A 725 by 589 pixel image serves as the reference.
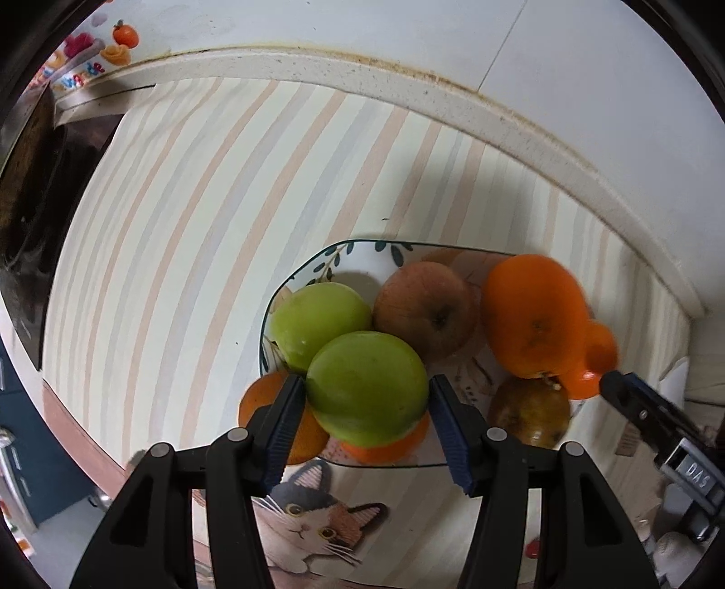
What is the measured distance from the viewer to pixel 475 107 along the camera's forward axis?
0.609 ft

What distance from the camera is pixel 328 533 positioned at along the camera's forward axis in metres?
0.193

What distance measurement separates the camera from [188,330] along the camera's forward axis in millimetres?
201

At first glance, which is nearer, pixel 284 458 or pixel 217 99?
pixel 284 458

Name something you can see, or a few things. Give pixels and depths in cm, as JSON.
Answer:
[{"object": "brown apple", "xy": [426, 312], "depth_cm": 14.0}, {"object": "green apple", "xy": [367, 392], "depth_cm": 9.6}, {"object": "cat-print mat", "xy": [316, 520], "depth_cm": 19.4}, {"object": "dull brownish fruit", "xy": [530, 412], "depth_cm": 14.4}, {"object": "patterned bowl", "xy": [362, 252], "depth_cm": 18.5}, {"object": "speckled stone ledge", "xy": [408, 86], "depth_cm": 19.1}]

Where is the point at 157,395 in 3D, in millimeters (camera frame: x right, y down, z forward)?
(-191, 82, 195)

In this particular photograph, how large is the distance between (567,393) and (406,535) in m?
0.191

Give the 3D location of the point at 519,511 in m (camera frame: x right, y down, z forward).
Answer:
(0.034, 0.045, 0.042)

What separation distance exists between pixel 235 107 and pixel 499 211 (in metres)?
0.285

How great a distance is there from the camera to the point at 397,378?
0.324 ft

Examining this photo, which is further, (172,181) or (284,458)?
(172,181)

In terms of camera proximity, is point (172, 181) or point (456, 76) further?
point (172, 181)

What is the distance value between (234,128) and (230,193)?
7.9cm

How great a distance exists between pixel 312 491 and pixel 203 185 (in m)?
0.289

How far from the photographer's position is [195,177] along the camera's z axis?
20.8 centimetres

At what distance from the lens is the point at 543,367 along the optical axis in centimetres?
13.9

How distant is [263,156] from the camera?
0.696 feet

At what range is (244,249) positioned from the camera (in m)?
0.207
